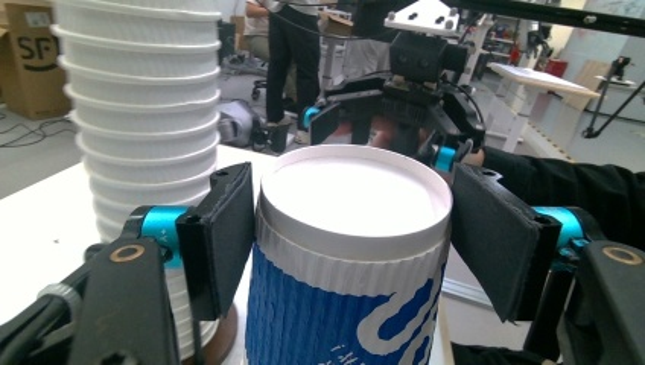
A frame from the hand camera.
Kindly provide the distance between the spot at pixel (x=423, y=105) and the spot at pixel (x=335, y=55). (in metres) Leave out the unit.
2.737

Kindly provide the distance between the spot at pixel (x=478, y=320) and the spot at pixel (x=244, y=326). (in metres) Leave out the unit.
1.161

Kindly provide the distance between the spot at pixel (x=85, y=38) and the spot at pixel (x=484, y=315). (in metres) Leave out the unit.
1.409

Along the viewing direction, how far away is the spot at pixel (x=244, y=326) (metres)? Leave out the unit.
0.310

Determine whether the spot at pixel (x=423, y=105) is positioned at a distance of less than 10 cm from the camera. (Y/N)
N

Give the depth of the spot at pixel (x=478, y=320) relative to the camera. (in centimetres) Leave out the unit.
119.8

